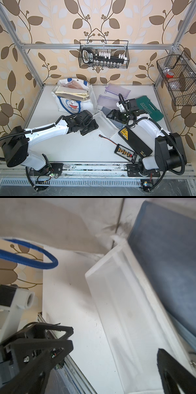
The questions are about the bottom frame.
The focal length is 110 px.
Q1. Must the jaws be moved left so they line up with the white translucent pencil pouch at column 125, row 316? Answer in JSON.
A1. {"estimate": false}

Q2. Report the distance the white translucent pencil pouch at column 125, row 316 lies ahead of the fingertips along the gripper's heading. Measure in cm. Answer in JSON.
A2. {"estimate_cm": 12.1}

